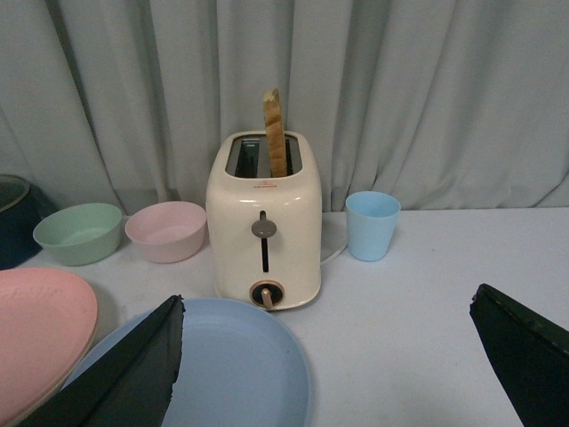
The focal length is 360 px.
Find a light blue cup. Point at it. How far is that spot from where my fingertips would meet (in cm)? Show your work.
Where the fingertips would meet: at (312, 297), depth ~ 10.0 cm
Light blue cup: at (374, 233), depth ~ 48.7 cm
Ahead = object depth - fingertip depth = 48.7 - 10.0 = 38.7 cm
Right of the fingertips ~ 11.5 cm
Down from the fingertips ~ -0.1 cm
Total distance = sqrt(ahead**2 + right**2 + down**2) = sqrt(38.7**2 + 11.5**2 + (-0.1)**2) = 40.4 cm
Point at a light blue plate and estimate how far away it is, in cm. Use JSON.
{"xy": [244, 366], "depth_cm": 37.0}
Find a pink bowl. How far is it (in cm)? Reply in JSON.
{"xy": [166, 231], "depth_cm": 58.2}
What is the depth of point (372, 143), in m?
0.548
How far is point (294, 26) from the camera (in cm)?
44.1
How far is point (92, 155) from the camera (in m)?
0.543
